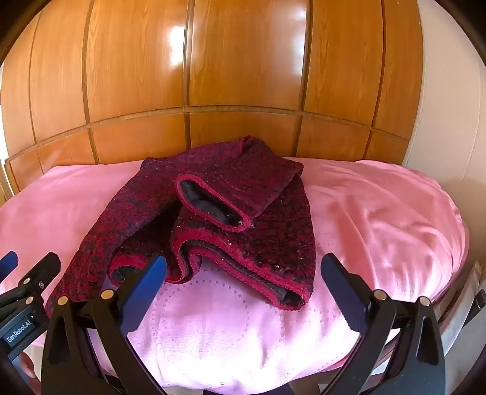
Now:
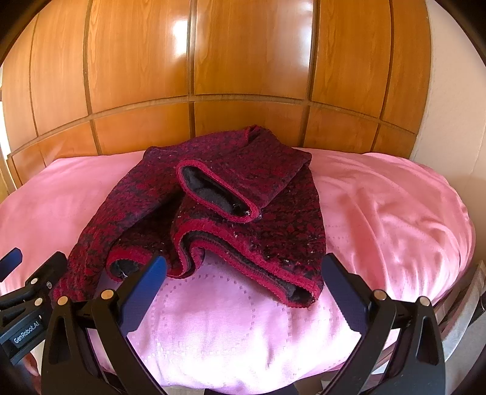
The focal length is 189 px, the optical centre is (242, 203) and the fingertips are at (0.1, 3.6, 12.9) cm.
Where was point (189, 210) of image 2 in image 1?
[187, 220]
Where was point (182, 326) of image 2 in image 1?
[181, 328]
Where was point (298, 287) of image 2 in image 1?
[289, 291]
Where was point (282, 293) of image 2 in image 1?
[274, 296]
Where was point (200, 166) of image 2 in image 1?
[197, 180]
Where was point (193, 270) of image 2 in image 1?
[191, 275]
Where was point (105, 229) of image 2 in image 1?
[107, 237]
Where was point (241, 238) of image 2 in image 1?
[235, 246]
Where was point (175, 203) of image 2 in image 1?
[173, 212]
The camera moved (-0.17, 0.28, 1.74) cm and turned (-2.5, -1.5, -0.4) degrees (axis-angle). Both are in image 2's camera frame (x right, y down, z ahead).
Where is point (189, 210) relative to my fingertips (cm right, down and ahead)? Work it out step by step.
Same point in image 1: (187, 220)
Lens distortion: small
With the camera's turn undone = (187, 220) rotated by (2.5, 1.5, 0.4) degrees = (192, 211)
Disparity in x = 192 - 189 = 3 px, too small to triangulate
Depth by eye ≈ 16.7 cm
Right of the camera = (x - centre x) * depth / focal length = (189 - 242) * 16.7 / 189 = -4.7 cm
Down from the camera = (y - centre y) * depth / focal length = (210 - 203) * 16.7 / 189 = 0.6 cm
Offset = (right, down, depth) - fingertips = (-4.7, 0.6, 16.7) - (0.1, 3.6, 12.9) = (-4.8, -3.0, 3.8) cm
Between the fingers? no
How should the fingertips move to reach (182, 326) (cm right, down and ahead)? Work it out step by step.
Same point in image 1: (181, 328)
Lens distortion: too large to triangulate
Depth by eye ≈ 16.6 cm
Right of the camera ≈ -6.5 cm
Down from the camera ≈ 13.4 cm
Offset = (right, down, depth) - fingertips = (-6.5, 13.4, 16.6) - (0.1, 3.6, 12.9) = (-6.6, 9.8, 3.7) cm
Between the fingers? no
